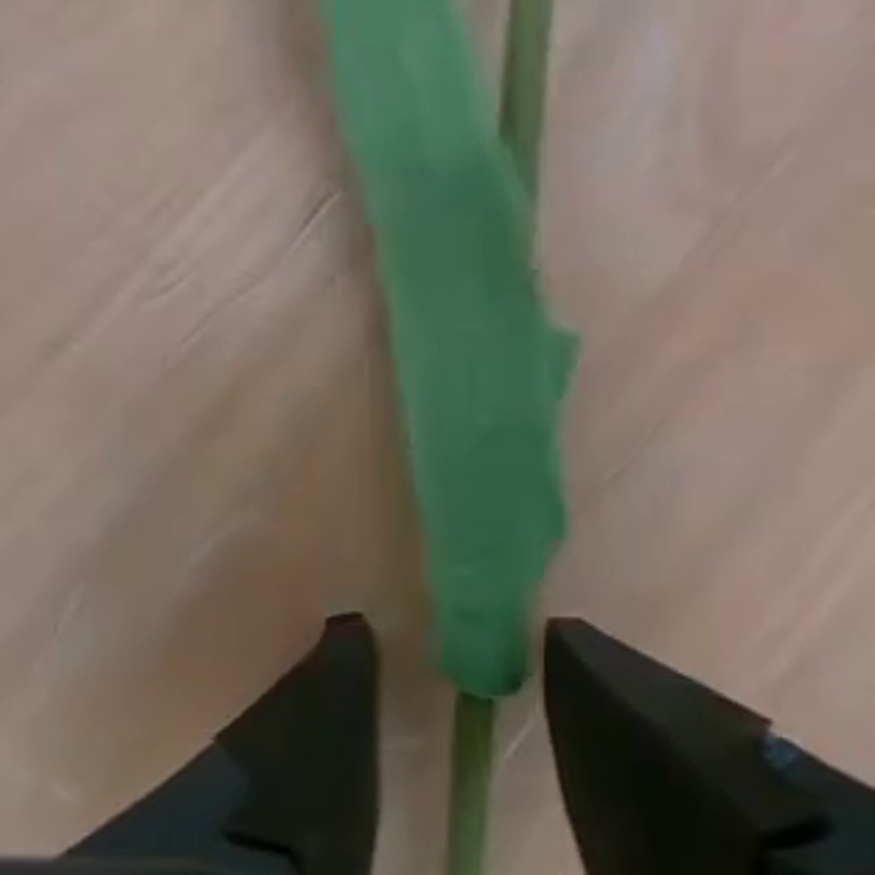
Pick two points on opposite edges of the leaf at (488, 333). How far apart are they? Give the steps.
Physical span: about 1.8 cm
Endpoints: (392, 351), (551, 322)
Span in pixels = sqrt((551 - 392)^2 + (351 - 322)^2) = 162 px
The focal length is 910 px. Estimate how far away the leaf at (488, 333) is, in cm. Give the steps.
Depth = focal length * physical span / span in pixels = 910 * 1.8 / 162 = 10.1 cm
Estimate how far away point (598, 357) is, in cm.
11.0
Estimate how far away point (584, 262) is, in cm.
10.8
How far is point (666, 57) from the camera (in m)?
0.108
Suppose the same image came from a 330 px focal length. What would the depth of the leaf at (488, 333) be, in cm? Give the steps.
Depth = focal length * physical span / span in pixels = 330 * 1.8 / 162 = 3.7 cm
